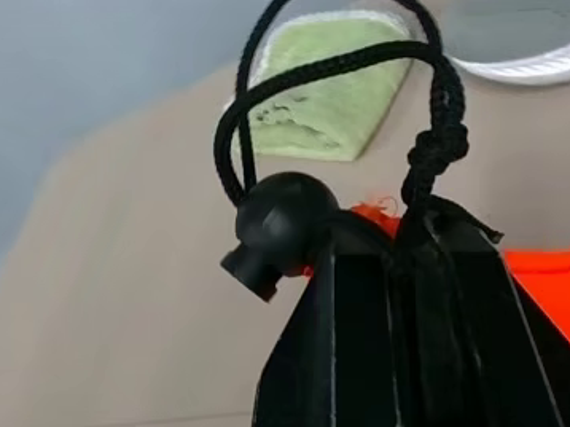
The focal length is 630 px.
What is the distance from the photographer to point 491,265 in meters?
0.076

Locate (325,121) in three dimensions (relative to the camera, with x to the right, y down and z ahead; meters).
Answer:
(0.030, -0.066, 0.450)

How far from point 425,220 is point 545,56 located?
0.993 feet

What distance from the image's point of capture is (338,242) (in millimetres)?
86

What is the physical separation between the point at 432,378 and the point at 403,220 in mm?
36

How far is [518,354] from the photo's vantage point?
0.064m

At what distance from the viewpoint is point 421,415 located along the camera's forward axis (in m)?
0.062

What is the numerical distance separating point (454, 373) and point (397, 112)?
406 millimetres

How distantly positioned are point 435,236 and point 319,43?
1.424 feet

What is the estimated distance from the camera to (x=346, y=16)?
48.9cm

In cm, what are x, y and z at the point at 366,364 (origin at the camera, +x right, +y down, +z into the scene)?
(0.8, 1.5, 6.4)

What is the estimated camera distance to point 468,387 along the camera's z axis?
0.206 feet

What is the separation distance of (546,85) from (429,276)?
33.6cm

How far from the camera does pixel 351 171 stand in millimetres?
453

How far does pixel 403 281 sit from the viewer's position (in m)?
0.078

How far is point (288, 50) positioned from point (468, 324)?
1.564 ft

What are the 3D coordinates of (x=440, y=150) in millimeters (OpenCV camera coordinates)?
(27, -11, 106)

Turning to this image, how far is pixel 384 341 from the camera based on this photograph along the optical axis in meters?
0.066
